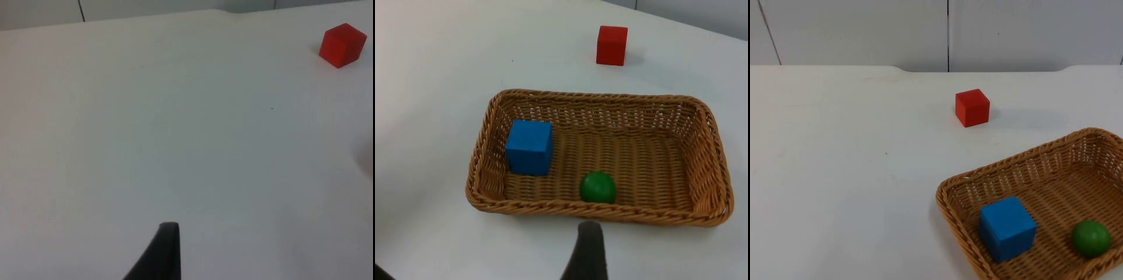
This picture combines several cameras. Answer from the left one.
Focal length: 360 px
Hey, how wide's the red cube seen at column 343, row 46? Answer in a sentence.
The true width of the red cube seen at column 343, row 46 is 0.069 metres.
Estimate the distance between the camera and the red cube seen at column 343, row 46. Answer in a sentence.
From the lens, the red cube seen at column 343, row 46 is about 0.589 metres away.
